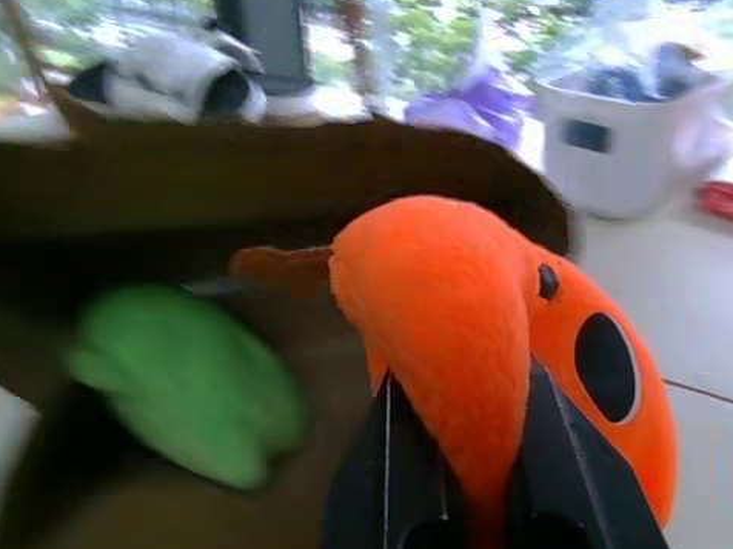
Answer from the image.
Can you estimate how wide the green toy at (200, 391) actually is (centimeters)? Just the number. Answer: 5.6
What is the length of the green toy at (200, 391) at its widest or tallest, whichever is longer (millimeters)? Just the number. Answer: 88
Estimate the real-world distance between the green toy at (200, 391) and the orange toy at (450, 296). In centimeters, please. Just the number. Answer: 17.0
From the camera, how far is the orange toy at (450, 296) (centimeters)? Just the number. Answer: 7.1
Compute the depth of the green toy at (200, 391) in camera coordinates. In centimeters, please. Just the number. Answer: 21.9
